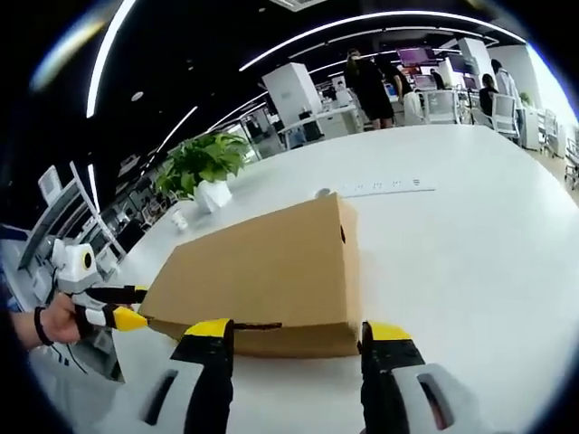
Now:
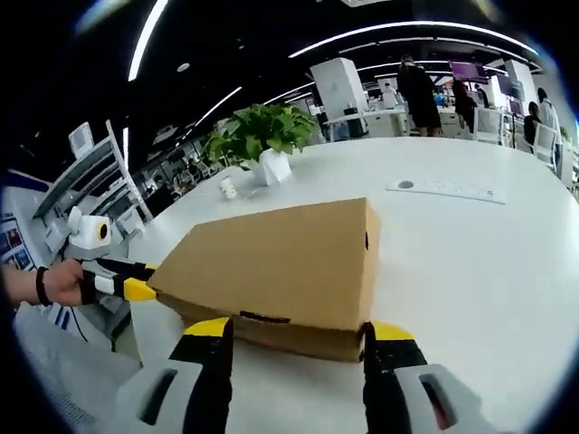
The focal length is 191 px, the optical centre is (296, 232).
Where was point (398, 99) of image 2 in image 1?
[352, 96]
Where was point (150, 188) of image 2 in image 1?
[122, 222]
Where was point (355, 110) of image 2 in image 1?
[310, 113]
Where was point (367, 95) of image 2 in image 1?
[322, 96]
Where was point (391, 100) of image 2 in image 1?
[345, 98]
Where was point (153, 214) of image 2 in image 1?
[126, 250]
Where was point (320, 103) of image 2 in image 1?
[275, 111]
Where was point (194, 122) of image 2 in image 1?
[156, 148]
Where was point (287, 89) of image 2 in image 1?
[242, 102]
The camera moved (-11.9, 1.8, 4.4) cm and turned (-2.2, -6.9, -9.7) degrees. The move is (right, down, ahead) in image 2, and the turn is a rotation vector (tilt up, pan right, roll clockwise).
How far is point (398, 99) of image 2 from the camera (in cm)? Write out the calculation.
Same point in image 1: (352, 96)
Lens distortion: too large to triangulate
Depth ≈ 385.8 cm
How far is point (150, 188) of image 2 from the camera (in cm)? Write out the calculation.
Same point in image 1: (122, 222)
Lens distortion: too large to triangulate
Depth ≈ 470.9 cm
